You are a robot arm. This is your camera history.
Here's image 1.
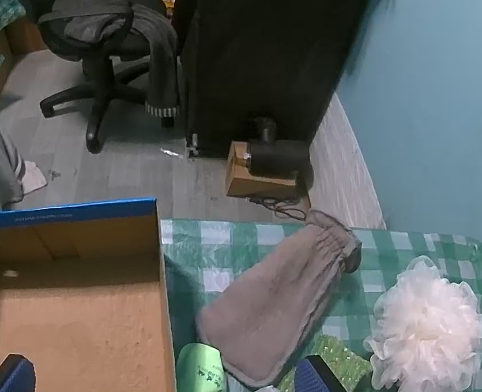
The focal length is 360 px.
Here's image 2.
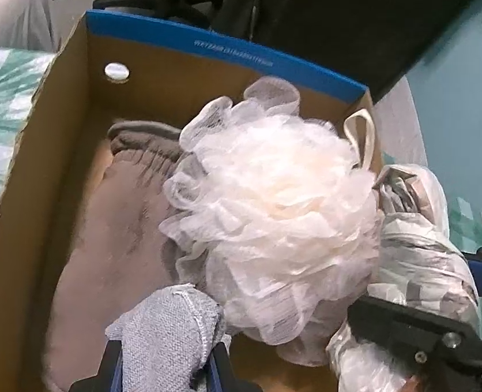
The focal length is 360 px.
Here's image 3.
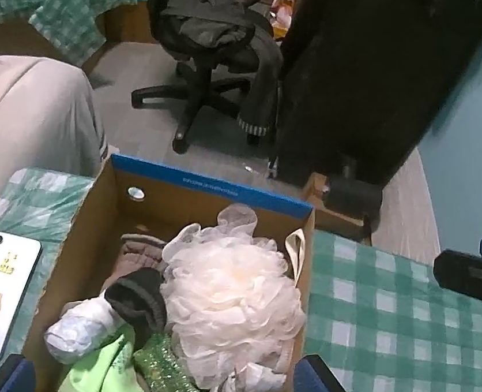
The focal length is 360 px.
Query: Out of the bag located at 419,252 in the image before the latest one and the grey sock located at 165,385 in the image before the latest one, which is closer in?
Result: grey sock
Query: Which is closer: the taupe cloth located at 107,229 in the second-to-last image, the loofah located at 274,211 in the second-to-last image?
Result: loofah
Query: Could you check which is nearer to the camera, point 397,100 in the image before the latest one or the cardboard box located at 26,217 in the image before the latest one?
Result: cardboard box located at 26,217 in the image before the latest one
